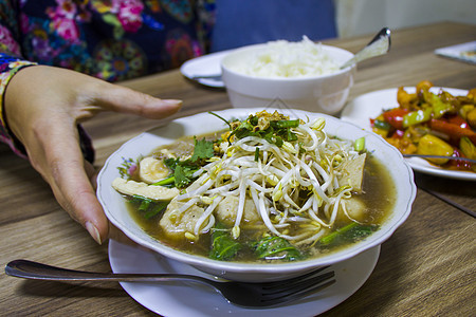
Depth-wise, of the leafy green vegetable at (348, 234) and the metal spoon at (372, 48), the nearer is the leafy green vegetable.
The nearer to the camera, of the green pepper piece at (417, 117) and the silver fork, is the silver fork.
The camera sees the spot at (120, 10) at a depth of 64 centimeters.
The distance from the camera to the spot at (284, 97) comes out to 45 centimeters.
Of the two, the spot at (193, 244) and the spot at (467, 199), the one nearest the camera is the spot at (193, 244).
